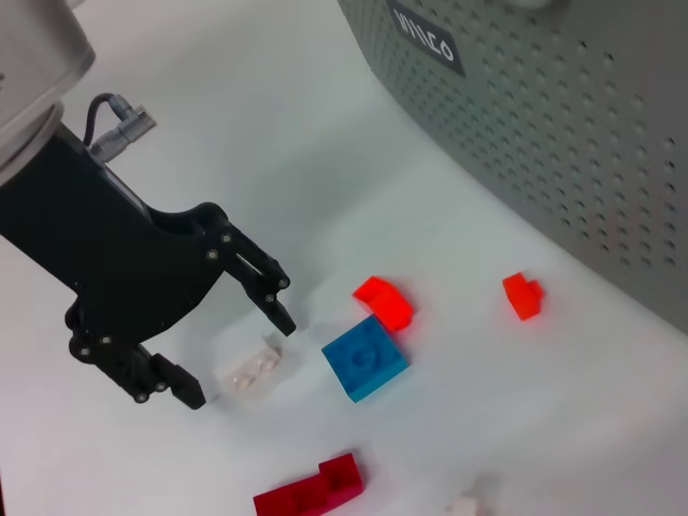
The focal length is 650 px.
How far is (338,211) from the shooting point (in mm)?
389

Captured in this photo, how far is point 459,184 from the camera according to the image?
1.192 ft

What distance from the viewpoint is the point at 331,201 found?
15.52 inches

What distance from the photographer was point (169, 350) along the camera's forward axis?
1.248 ft

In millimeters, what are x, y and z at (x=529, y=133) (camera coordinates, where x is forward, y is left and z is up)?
(252, -69, 49)

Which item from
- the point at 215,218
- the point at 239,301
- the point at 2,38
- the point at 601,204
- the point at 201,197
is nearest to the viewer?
the point at 2,38

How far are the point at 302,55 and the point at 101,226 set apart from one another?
0.28 metres

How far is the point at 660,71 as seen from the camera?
168 mm

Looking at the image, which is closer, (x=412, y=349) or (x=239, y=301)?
(x=412, y=349)

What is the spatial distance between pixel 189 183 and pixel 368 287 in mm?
183

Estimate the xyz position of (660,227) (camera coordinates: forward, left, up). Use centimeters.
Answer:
(21.7, -10.2, 1.1)

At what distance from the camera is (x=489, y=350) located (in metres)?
0.30

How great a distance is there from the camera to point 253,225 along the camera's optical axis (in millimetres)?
409

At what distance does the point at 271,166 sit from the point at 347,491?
0.745 ft

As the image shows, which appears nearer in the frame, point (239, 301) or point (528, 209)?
point (528, 209)

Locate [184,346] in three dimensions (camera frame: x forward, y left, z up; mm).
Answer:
(377, 96, -50)

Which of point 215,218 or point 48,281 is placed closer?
point 215,218

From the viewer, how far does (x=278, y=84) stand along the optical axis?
18.82 inches

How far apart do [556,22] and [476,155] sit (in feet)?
0.42

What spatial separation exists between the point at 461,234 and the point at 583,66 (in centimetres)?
15.7

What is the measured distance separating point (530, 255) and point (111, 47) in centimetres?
46.4

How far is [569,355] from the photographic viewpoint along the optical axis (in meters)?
0.29

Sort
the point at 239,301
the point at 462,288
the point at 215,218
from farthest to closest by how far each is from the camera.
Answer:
1. the point at 239,301
2. the point at 462,288
3. the point at 215,218
